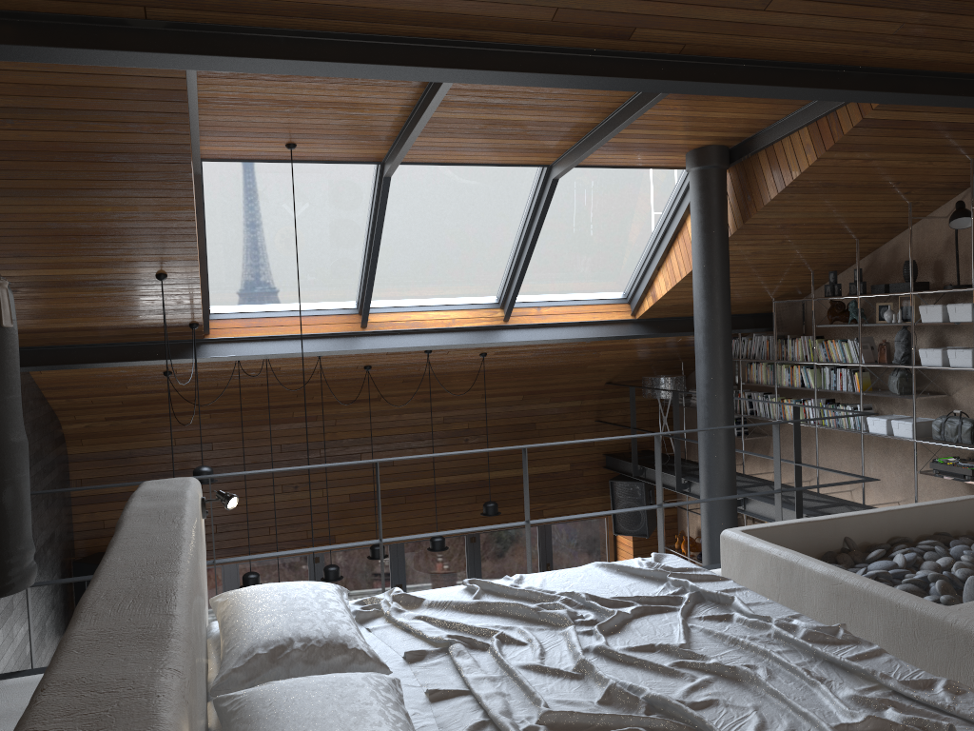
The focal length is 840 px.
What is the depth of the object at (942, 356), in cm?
648.7
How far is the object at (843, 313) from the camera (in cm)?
749.1
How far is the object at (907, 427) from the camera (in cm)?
679.3
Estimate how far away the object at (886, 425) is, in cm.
704.7
